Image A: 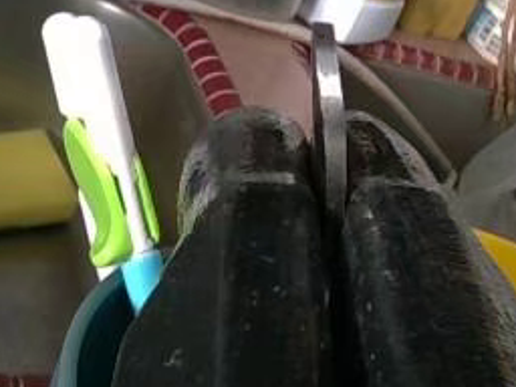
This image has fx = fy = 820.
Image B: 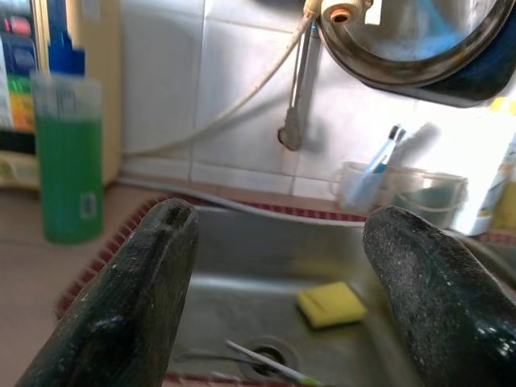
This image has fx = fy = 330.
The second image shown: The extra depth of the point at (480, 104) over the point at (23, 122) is 17.9 cm.
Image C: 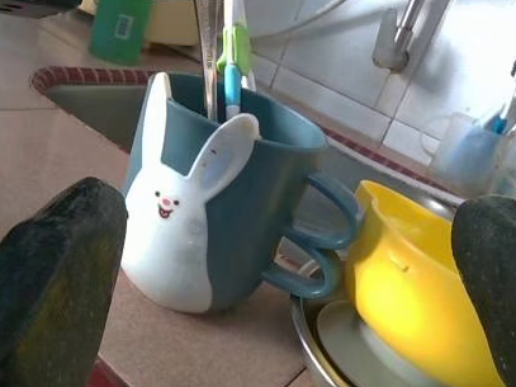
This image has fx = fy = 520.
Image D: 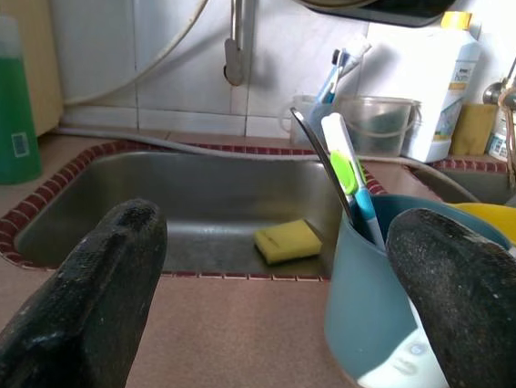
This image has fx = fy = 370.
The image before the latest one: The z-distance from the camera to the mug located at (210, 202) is 20.2 cm.
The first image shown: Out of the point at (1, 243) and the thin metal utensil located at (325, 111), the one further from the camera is the point at (1, 243).
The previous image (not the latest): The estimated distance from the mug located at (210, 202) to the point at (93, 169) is 16.3 cm.
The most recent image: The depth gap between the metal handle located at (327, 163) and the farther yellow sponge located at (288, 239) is 38.5 cm.
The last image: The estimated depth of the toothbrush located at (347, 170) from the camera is 20.2 cm.
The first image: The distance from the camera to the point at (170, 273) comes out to 7.3 cm.
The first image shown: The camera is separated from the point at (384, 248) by 6.9 cm.
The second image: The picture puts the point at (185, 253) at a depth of 8.7 cm.
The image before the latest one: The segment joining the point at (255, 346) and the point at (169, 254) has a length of 6.1 cm.
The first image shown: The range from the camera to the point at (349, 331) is 6.8 cm.
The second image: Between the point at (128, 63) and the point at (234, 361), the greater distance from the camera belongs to the point at (128, 63).
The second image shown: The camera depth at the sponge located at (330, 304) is 52.1 cm.
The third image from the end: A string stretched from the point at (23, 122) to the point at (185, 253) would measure 39.4 cm.
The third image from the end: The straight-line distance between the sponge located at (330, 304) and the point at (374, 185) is 21.0 cm.
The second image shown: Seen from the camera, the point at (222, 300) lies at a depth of 53.5 cm.
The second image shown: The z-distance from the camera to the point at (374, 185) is 54.4 cm.
